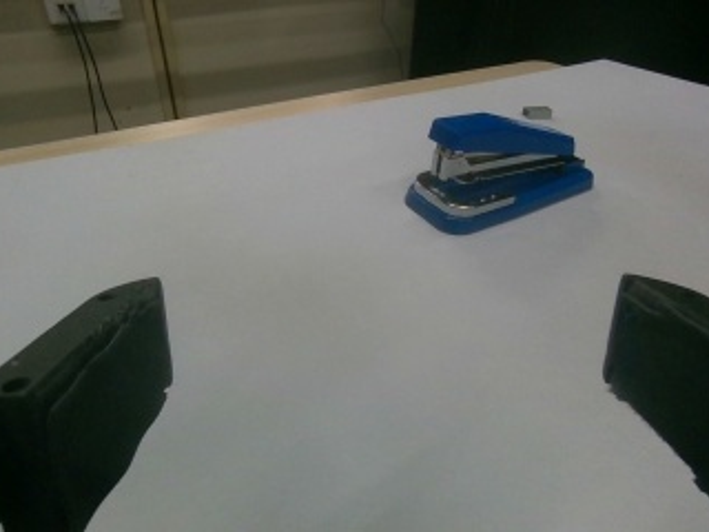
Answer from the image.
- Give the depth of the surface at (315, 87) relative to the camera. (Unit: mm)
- 1676mm
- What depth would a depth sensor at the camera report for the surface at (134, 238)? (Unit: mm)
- 278mm
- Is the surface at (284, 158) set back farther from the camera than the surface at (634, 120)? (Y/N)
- N
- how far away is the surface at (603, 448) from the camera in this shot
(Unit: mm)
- 180mm
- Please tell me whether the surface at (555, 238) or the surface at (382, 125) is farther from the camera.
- The surface at (382, 125)
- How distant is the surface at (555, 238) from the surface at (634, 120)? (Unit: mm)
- 249mm
